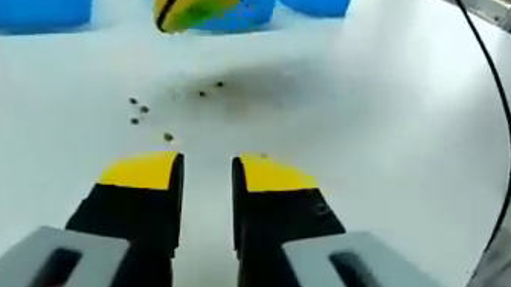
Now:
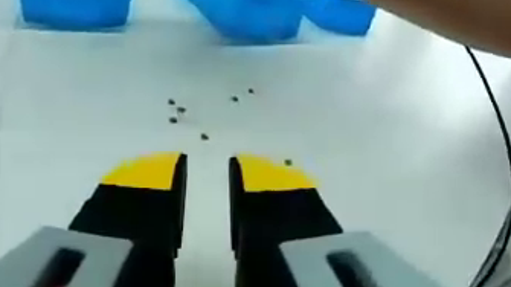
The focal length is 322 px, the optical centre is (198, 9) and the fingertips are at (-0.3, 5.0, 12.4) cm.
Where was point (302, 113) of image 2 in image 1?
[277, 104]
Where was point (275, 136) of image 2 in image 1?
[247, 130]
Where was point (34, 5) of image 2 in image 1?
out of view
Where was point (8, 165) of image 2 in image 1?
out of view
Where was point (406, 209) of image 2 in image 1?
[398, 201]
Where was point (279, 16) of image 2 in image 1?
[252, 2]
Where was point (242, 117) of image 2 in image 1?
[210, 113]
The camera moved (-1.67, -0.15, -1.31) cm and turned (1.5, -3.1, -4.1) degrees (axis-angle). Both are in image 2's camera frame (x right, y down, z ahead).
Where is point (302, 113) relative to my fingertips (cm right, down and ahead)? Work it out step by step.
In image 1: (277, 104)
Lens distortion: too large to triangulate
Depth by eye ≈ 24.0 cm
Right of the camera ≈ 8.4 cm
Down from the camera ≈ 8.4 cm
Offset = (right, down, depth) - fingertips = (8.4, 8.4, 24.0) - (-0.3, 5.0, 12.4) = (8.7, 3.4, 11.6) cm
Between the fingers? no
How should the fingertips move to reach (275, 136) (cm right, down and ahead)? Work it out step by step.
In image 1: (247, 130)
Lens distortion: too large to triangulate
Depth by eye ≈ 20.6 cm
Right of the camera ≈ 5.3 cm
Down from the camera ≈ 8.8 cm
Offset = (right, down, depth) - fingertips = (5.3, 8.8, 20.6) - (-0.3, 5.0, 12.4) = (5.6, 3.8, 8.2) cm
Between the fingers? no
